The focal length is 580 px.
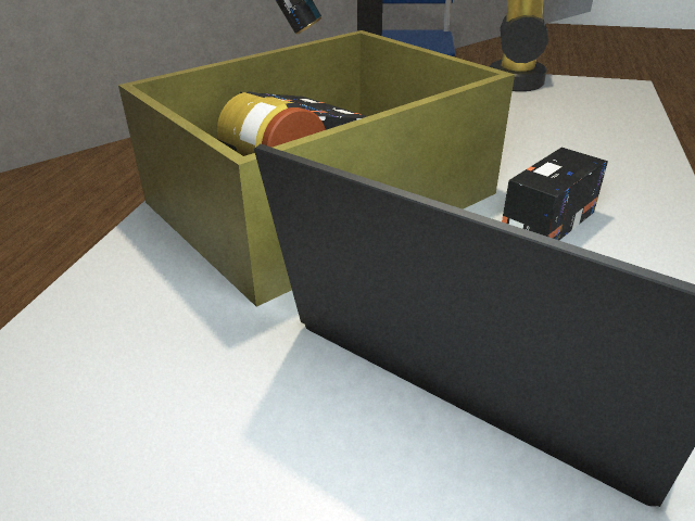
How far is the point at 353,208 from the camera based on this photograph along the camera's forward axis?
0.427 m

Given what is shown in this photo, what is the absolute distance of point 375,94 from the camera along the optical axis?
0.944 meters

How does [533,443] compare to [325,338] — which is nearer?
[533,443]

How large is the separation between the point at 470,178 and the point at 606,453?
0.432 m

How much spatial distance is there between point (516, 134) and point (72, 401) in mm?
805

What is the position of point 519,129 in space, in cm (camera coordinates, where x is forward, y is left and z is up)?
(102.7, -30.0, 22.9)

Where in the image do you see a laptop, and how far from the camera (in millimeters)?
(512, 322), 401 millimeters

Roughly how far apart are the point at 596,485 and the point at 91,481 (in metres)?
0.395

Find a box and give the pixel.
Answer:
[555, 193]

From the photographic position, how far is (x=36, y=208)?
2.397m

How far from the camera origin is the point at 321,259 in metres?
0.498

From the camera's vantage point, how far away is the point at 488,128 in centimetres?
75.7

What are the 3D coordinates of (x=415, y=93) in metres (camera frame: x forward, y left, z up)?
(0.872, -0.101, 0.249)

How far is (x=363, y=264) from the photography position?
465 millimetres

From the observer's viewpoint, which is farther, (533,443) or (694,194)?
(694,194)

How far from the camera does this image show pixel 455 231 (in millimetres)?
378

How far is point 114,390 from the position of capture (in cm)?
53.6

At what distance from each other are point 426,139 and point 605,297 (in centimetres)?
39.1

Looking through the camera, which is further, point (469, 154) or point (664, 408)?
point (469, 154)
